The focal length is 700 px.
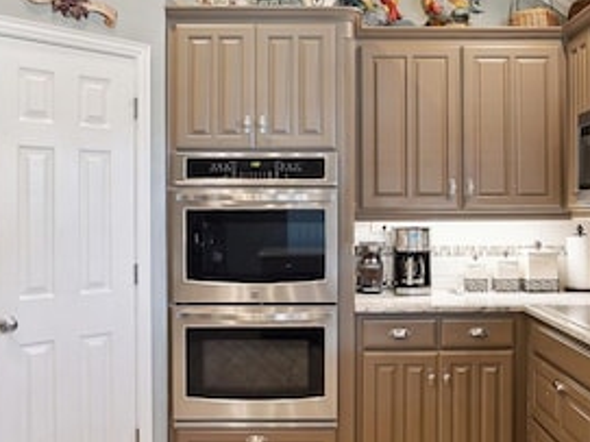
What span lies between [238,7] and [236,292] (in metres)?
1.38

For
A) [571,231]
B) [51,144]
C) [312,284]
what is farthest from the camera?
[571,231]

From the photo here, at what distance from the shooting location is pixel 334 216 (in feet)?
11.2

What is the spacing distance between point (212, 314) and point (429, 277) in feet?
4.29

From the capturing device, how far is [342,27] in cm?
341

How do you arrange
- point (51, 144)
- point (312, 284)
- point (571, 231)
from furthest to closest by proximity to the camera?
point (571, 231) → point (312, 284) → point (51, 144)

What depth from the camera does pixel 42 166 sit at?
2.85 metres

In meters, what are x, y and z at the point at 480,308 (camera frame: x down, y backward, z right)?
(0.42, -3.42, 0.90)

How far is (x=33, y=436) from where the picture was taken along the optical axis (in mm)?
2843

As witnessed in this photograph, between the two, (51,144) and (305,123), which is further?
(305,123)

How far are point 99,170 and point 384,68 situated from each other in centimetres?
163

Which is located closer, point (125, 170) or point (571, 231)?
point (125, 170)

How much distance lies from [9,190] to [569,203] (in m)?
2.74

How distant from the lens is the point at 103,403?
3082mm

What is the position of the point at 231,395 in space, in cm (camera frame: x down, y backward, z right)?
(85, -339, -31)

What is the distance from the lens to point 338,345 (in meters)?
3.41

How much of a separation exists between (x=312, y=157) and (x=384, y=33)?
86 cm

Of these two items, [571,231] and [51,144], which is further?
[571,231]

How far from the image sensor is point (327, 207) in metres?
3.40

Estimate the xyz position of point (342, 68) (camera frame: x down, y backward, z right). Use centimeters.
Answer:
(-75, -341, 23)

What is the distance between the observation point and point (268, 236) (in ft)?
11.1

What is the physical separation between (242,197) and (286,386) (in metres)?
0.95

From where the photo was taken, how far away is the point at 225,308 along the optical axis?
338 cm
